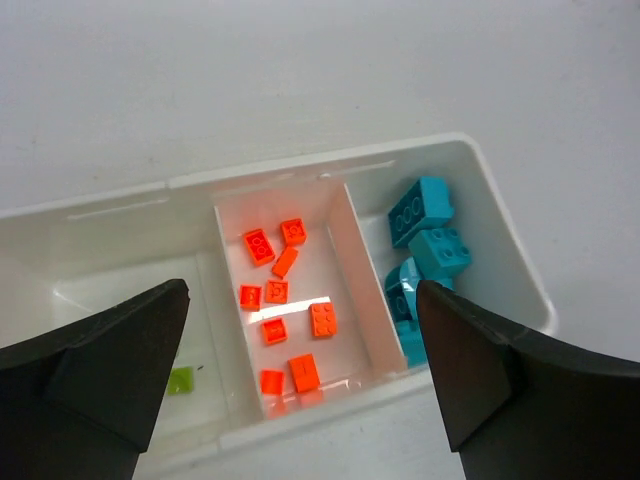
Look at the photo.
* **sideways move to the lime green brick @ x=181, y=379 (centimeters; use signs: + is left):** 8.8
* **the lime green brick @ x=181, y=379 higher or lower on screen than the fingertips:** lower
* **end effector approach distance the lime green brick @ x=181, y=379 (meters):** 0.013
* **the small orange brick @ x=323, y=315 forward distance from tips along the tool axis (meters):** 0.061
